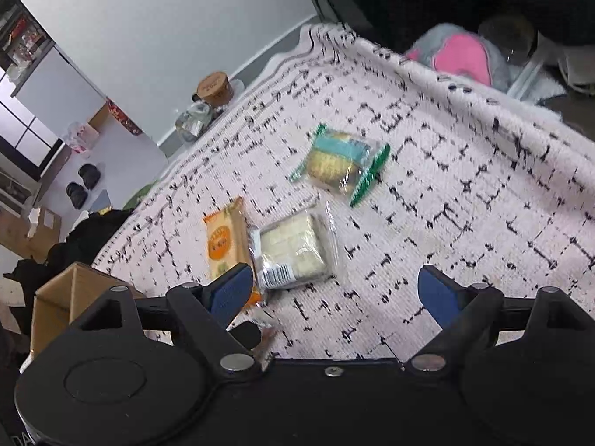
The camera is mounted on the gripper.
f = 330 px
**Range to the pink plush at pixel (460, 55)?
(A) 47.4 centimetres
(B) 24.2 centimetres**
(B)

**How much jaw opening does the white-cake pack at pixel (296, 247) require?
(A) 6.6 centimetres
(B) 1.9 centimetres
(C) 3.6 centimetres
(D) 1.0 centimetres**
(A)

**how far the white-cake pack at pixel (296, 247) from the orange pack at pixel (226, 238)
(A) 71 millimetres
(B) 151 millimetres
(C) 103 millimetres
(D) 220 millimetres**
(A)

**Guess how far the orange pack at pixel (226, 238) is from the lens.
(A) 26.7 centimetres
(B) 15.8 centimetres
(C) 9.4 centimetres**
(A)

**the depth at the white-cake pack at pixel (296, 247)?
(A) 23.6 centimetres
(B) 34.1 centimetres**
(A)

